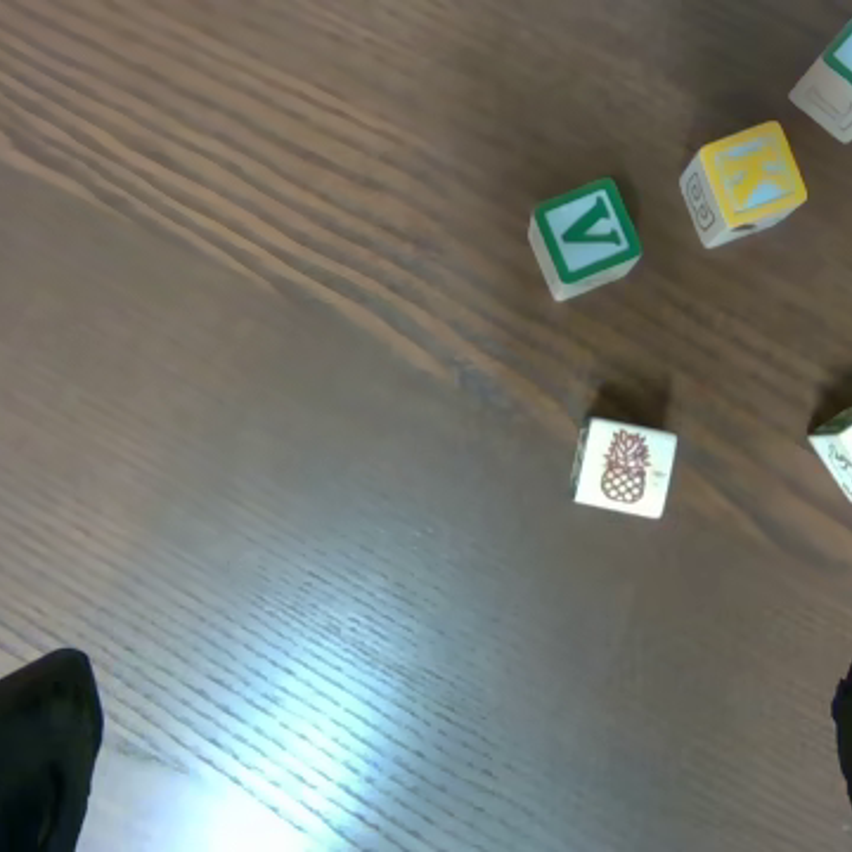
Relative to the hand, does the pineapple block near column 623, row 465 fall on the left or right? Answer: right
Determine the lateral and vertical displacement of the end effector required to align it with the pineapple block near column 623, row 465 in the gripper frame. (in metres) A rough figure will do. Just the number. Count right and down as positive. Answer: 0.06, 0.05
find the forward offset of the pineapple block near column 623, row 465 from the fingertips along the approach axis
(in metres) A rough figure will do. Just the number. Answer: 0.16
